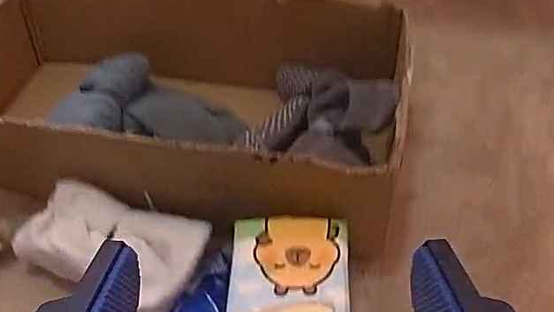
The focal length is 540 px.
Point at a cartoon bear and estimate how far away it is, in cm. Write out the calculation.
Location: (294, 250)
Opposite edges: (254, 256), (340, 256)
Size in the image = 340 - 254 = 86 px
Actual size ≈ 3.4 cm
Depth = focal length × actual size / size in the image = 540 × 3.4 / 86 = 21.3 cm
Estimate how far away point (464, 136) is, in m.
0.301
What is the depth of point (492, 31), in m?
0.388
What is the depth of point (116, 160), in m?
0.231
